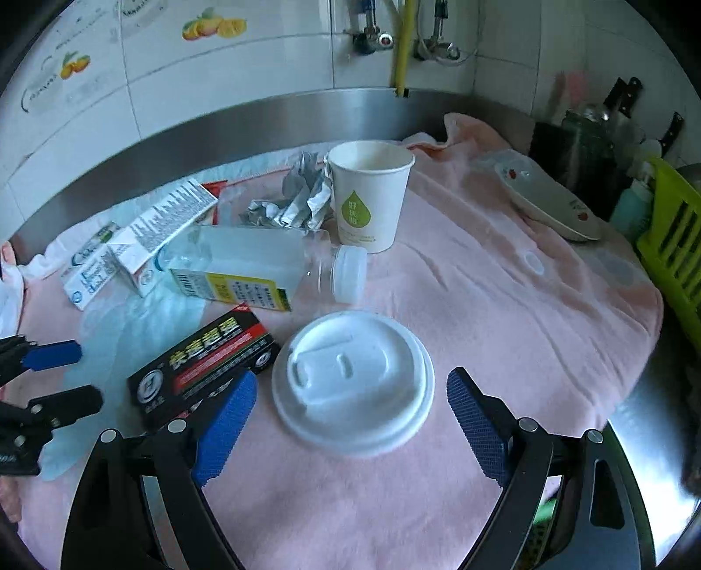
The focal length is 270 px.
Q1. Locate the paper cup with one point.
A1. (370, 193)

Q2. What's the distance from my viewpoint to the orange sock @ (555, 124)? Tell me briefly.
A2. No orange sock in view, so I can't say.

Q3. Looking at this photo, is the spot at (267, 263) farther from the camera than the steel backsplash @ (263, 123)? Return a boolean.
A3. False

